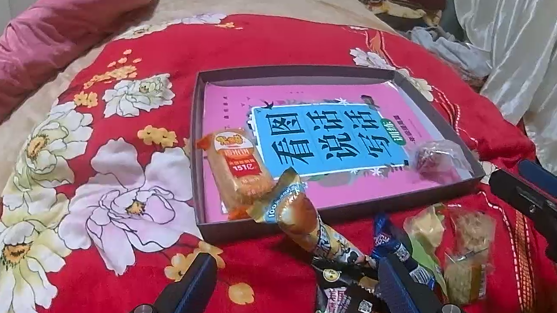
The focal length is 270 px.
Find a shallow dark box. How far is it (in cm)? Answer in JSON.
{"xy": [216, 233], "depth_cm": 17.9}
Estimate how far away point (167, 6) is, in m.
0.670
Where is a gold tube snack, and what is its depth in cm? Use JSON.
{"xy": [287, 206], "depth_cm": 16.1}
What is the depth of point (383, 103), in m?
0.352
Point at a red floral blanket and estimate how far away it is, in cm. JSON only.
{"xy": [94, 229], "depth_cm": 16.7}
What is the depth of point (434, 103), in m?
0.378
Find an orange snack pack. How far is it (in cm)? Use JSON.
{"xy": [242, 177], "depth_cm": 20.2}
